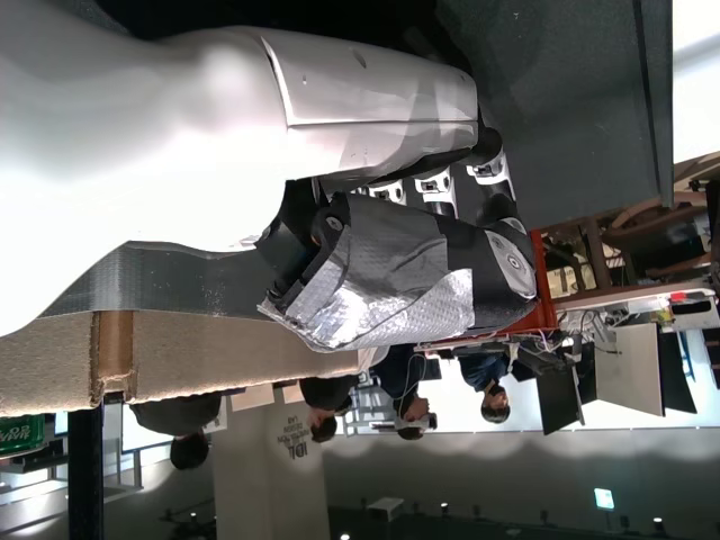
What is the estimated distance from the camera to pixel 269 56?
97mm

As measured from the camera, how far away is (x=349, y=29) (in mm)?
164

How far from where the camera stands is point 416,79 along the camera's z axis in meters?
0.129

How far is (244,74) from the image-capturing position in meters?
0.090

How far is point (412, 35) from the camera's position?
0.539 feet

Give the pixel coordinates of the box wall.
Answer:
(204, 354)

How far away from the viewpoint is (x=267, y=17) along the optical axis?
15.3 cm

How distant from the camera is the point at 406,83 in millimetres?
126

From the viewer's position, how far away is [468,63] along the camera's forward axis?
0.184 m
